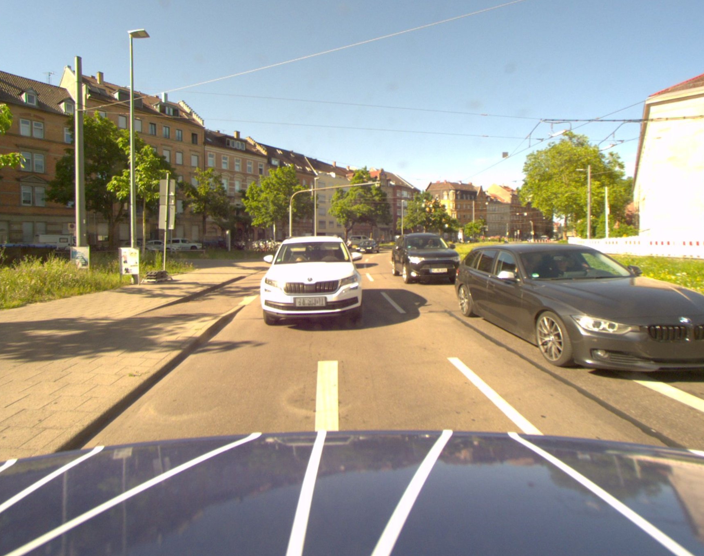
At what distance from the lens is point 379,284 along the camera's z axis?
13.5 m

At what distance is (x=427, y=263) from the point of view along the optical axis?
11.7m

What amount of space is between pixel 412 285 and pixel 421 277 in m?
1.30

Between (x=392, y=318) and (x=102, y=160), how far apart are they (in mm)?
37242

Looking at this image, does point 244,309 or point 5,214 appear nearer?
point 244,309

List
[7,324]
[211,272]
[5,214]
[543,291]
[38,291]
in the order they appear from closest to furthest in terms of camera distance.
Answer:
[543,291]
[7,324]
[38,291]
[211,272]
[5,214]

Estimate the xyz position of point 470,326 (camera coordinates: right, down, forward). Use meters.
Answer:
(2.18, 0.86, 7.21)

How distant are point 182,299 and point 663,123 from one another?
128 feet

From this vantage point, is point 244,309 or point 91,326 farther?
point 244,309

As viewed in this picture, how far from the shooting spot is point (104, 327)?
683 centimetres

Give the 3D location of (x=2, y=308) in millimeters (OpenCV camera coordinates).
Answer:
(-7684, 666, 7648)

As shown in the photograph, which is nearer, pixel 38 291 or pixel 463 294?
pixel 463 294

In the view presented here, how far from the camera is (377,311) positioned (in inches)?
349

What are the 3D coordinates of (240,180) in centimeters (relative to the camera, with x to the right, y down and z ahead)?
(-1862, -1632, 5924)

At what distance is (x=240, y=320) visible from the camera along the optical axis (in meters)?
8.03

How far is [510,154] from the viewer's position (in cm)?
1985

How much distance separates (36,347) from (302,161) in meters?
74.3

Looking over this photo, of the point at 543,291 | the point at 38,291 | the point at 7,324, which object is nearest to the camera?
the point at 543,291

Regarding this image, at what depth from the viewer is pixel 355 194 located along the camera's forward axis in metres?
56.1

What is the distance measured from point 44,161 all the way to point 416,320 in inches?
1861

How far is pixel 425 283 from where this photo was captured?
1357cm

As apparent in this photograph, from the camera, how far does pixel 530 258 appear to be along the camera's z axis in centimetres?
592

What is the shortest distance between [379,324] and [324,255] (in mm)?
1834
